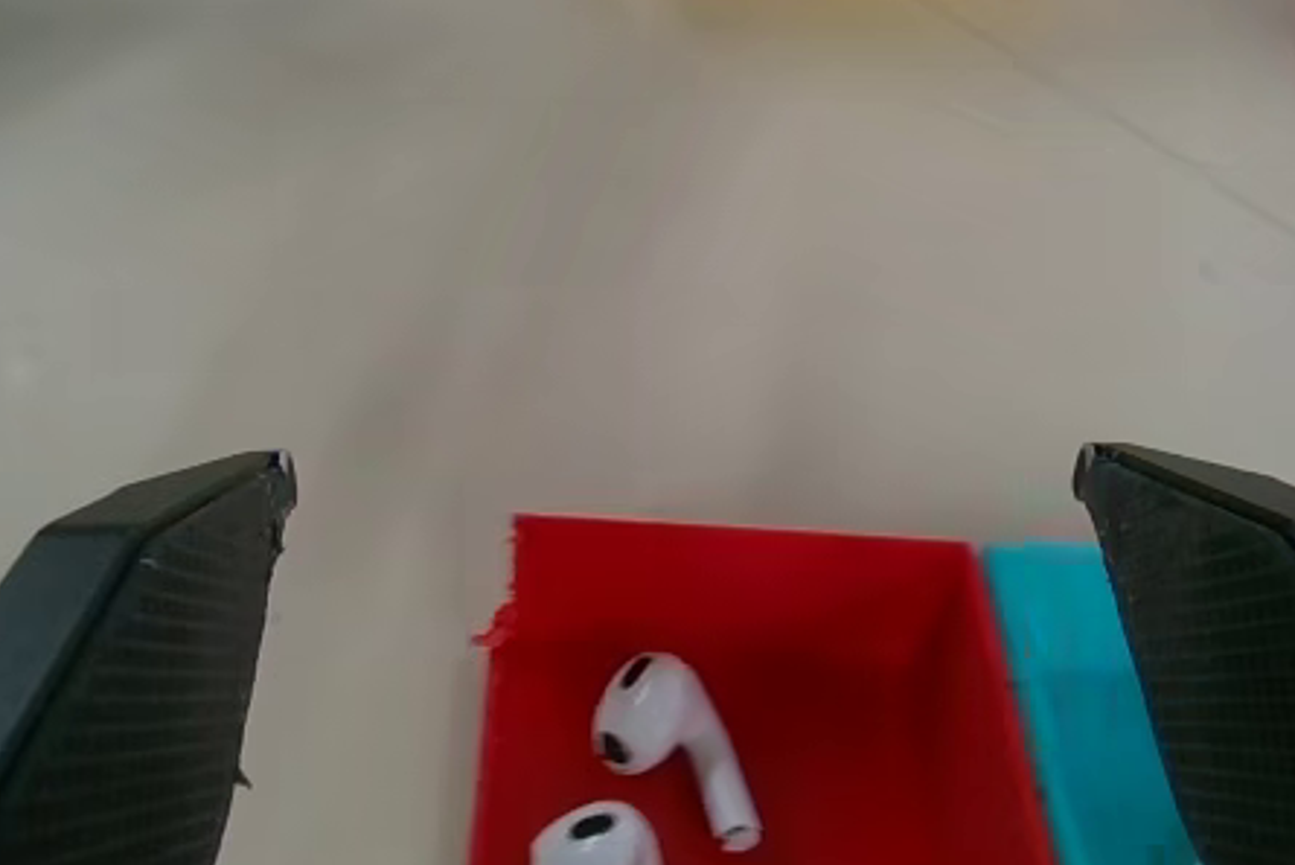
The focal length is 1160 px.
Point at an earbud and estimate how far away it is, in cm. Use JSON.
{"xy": [656, 709], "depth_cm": 18.2}
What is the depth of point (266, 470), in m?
0.098
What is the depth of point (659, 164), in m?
0.309
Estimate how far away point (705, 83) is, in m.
0.343
